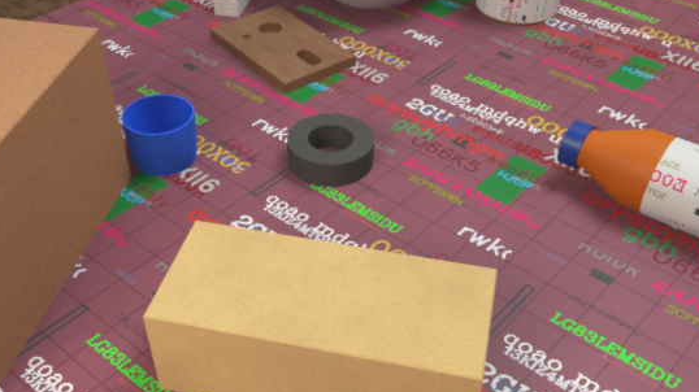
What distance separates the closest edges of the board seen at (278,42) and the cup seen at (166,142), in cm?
9.3cm

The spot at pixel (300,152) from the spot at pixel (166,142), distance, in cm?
9.0cm

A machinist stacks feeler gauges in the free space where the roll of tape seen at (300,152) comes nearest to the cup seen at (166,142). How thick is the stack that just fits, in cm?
6.3cm

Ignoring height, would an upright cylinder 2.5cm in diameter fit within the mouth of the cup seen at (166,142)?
yep

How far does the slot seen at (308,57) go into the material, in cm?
0.9cm

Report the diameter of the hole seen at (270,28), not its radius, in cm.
2.0cm

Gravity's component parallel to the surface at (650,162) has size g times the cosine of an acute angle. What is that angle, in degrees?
47 deg

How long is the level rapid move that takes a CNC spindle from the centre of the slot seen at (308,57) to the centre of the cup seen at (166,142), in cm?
15.8cm

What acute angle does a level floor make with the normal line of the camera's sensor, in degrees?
39 deg

